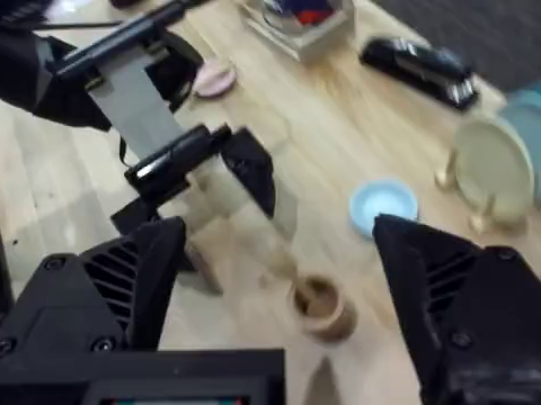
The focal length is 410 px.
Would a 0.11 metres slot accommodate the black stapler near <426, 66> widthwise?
Yep
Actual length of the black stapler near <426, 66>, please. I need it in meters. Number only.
0.160
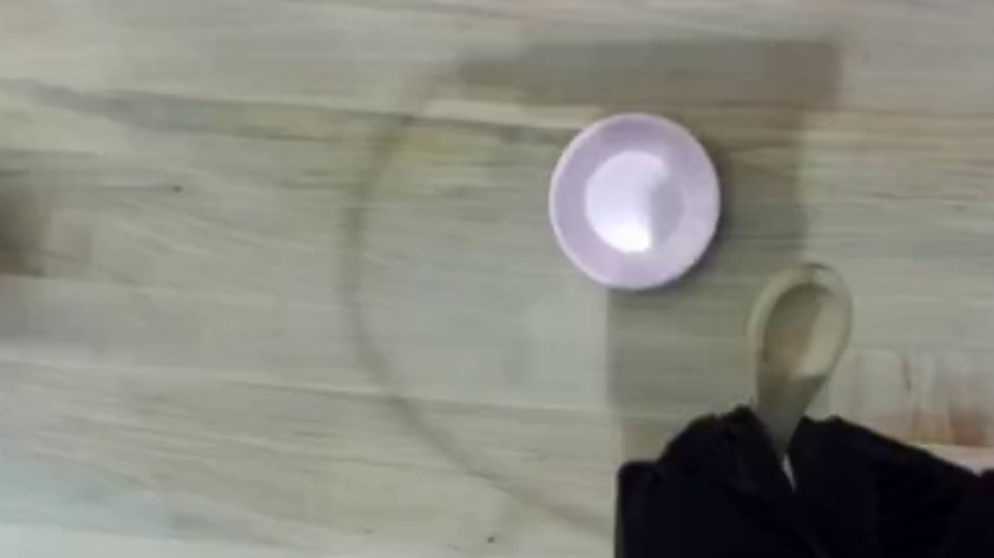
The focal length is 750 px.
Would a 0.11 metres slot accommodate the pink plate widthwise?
Yep
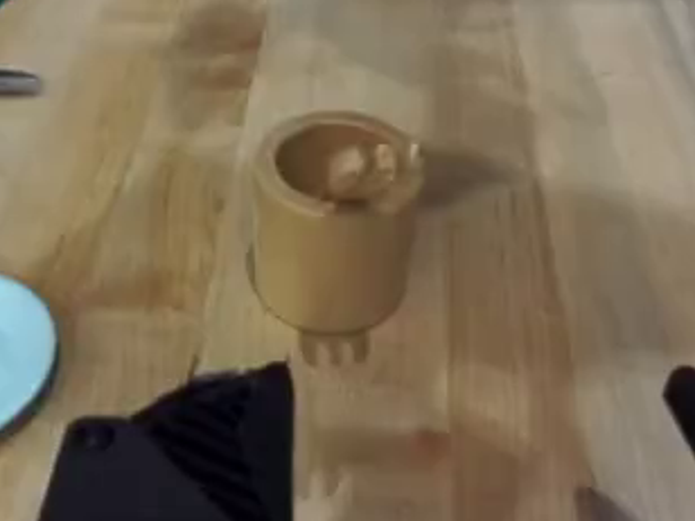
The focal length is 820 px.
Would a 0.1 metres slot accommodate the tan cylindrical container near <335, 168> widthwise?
Yep
